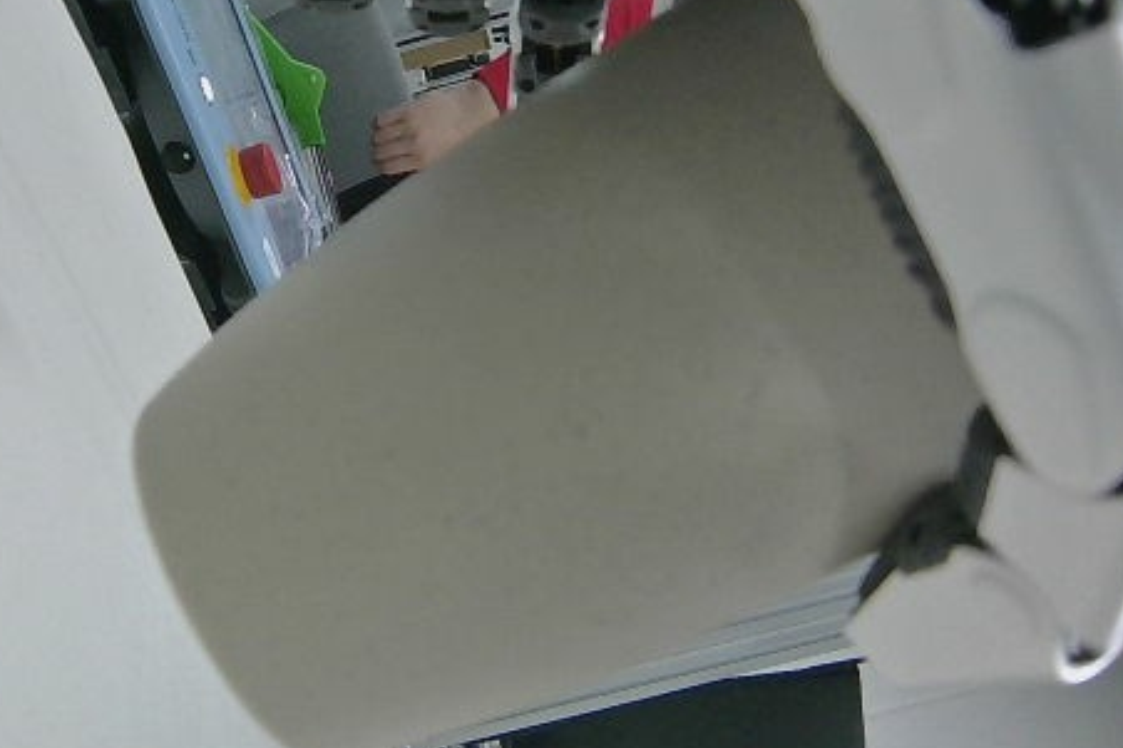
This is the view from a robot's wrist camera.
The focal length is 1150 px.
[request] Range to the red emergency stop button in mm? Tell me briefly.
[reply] Somewhere near 592 mm.
